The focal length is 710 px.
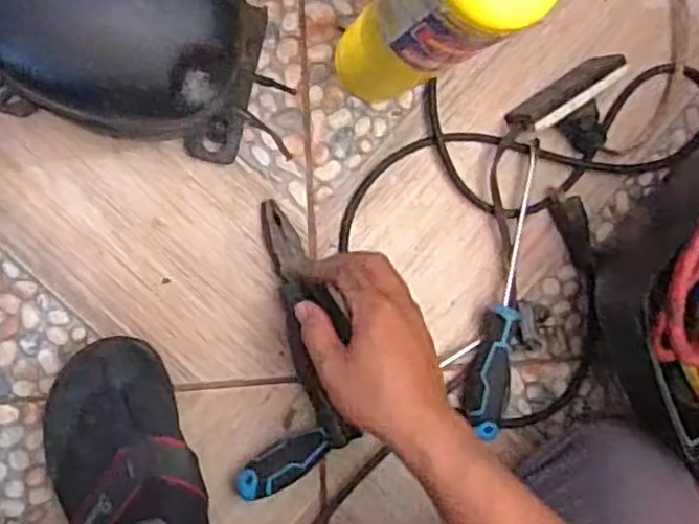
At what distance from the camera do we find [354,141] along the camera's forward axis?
2.025 feet

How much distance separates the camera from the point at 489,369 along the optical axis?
624 mm

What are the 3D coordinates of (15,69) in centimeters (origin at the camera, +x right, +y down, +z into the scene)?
(-19.9, -11.4, 40.0)

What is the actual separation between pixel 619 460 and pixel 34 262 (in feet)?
1.544

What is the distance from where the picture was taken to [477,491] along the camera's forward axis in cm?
43.7

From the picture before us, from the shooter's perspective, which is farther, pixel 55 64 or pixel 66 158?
pixel 66 158

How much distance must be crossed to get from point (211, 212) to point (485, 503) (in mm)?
306

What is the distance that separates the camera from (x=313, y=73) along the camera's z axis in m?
0.605

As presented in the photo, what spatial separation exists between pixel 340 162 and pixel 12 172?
0.896 ft

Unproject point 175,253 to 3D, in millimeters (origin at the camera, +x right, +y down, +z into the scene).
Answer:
(-147, -8, 587)

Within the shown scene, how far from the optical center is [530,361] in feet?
2.189

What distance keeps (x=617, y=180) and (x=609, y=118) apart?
0.059m

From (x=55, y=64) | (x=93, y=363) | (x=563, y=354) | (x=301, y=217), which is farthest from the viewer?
(x=563, y=354)

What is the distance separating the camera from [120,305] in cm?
57.8

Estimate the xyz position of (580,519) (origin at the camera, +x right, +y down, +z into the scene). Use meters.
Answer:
(0.161, 0.180, 0.542)

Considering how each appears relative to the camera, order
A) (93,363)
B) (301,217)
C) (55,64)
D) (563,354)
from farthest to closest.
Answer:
(563,354) → (301,217) → (93,363) → (55,64)

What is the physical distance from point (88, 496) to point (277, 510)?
16.2 centimetres

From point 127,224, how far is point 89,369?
0.390ft

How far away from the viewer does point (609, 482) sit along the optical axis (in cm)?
54.7

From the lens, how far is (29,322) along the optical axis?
1.834 ft

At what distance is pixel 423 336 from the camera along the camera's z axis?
19.73 inches

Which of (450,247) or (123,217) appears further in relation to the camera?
(450,247)
